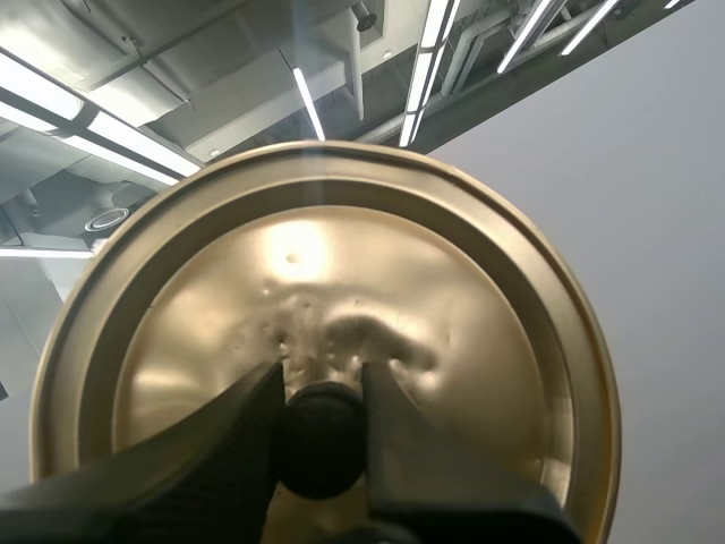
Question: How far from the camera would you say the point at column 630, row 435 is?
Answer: 0.41 m.

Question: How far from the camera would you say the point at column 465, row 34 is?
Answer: 2.99 m.

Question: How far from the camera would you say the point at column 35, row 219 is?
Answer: 2.81 m.

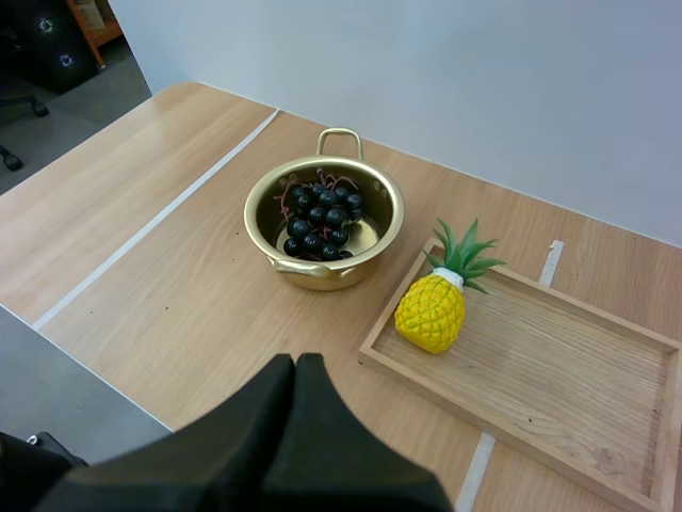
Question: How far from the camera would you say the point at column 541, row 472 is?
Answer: 0.34 m.

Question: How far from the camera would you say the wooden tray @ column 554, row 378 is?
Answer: 0.38 m.

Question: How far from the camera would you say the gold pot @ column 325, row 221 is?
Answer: 0.45 m.

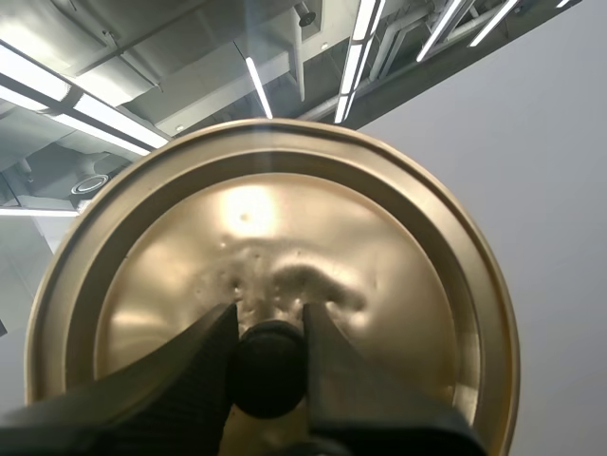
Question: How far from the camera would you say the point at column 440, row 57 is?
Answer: 3.49 m.

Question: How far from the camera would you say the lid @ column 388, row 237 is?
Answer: 0.14 m.

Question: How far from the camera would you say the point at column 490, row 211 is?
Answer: 0.41 m.

